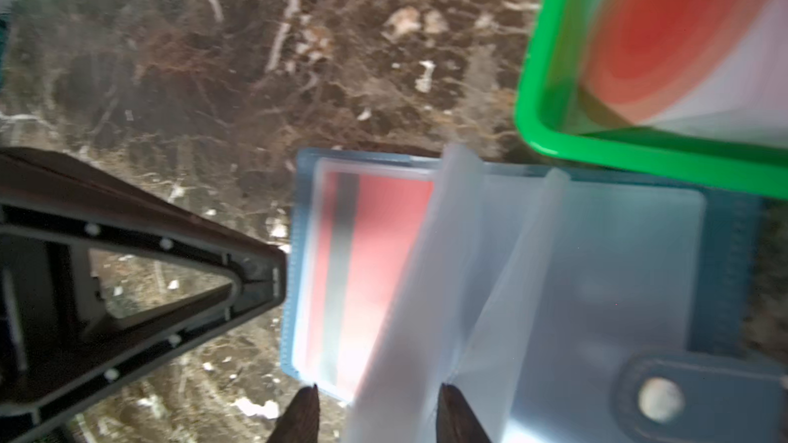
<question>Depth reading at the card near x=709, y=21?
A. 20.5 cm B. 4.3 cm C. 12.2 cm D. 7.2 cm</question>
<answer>D</answer>
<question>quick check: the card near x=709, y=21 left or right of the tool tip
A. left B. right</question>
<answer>B</answer>
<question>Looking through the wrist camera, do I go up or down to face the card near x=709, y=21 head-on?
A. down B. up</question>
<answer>B</answer>
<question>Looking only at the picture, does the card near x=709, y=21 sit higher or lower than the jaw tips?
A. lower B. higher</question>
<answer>B</answer>
